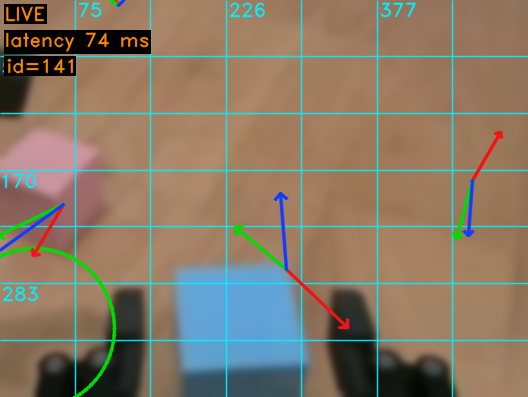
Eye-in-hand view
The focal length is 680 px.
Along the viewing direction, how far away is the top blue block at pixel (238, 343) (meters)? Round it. 0.16m
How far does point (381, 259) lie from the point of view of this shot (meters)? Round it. 0.27m
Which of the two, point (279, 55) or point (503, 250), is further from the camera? point (279, 55)
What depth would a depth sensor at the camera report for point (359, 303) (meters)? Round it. 0.17m
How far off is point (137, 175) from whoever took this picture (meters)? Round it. 0.29m
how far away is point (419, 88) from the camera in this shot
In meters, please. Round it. 0.36m
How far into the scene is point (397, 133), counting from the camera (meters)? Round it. 0.33m
